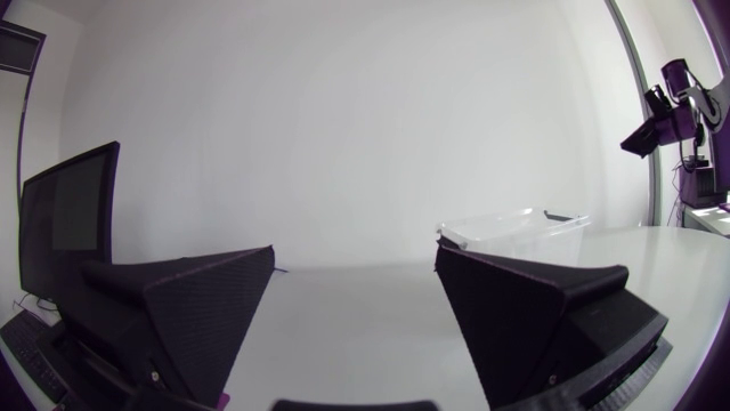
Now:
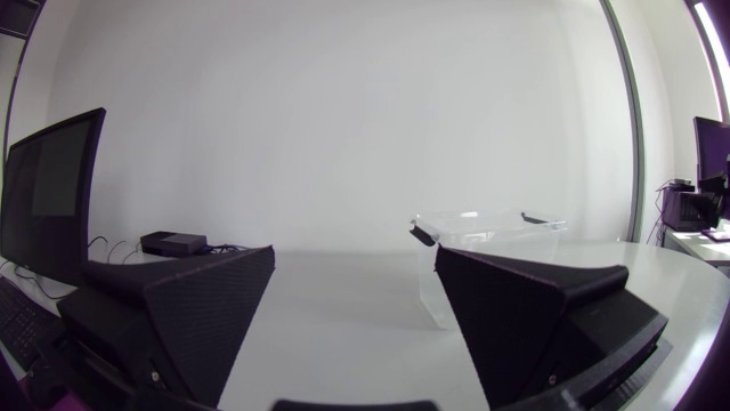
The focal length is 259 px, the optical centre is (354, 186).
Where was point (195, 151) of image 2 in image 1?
[213, 175]
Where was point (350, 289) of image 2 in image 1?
[380, 302]
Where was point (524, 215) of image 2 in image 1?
[546, 213]
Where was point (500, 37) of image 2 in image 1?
[504, 34]
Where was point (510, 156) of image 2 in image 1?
[526, 154]
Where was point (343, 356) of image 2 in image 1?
[378, 370]
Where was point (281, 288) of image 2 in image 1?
[310, 306]
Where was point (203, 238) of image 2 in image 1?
hidden
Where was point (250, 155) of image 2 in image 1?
[269, 176]
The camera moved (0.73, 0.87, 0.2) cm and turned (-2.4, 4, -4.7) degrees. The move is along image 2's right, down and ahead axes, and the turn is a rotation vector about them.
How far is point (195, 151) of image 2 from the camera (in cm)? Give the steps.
Same point in image 1: (213, 175)
Lens distortion: too large to triangulate
Estimated depth ≈ 80.5 cm
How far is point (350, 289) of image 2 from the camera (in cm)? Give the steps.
Same point in image 1: (380, 302)
Lens distortion: too large to triangulate
Estimated depth ≈ 55.3 cm
